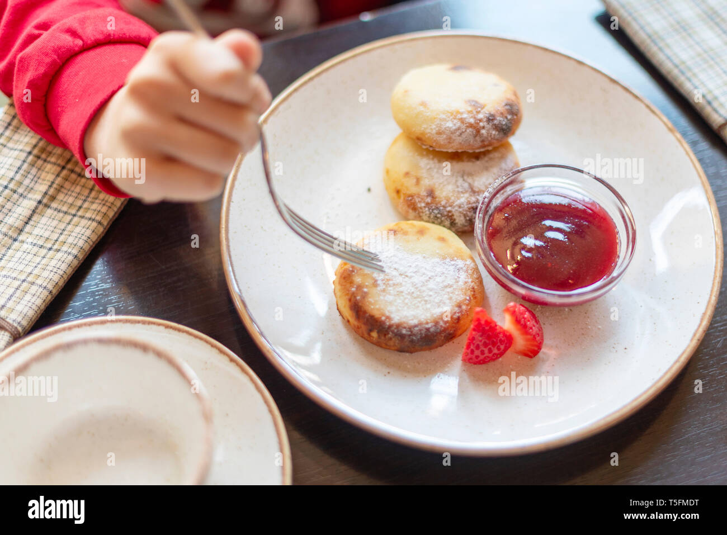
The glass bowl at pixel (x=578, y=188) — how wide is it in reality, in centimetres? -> 8.2 centimetres.
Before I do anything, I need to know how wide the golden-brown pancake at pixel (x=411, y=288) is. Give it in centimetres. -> 7.0 centimetres.
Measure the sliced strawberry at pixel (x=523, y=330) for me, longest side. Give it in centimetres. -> 2.7 centimetres.
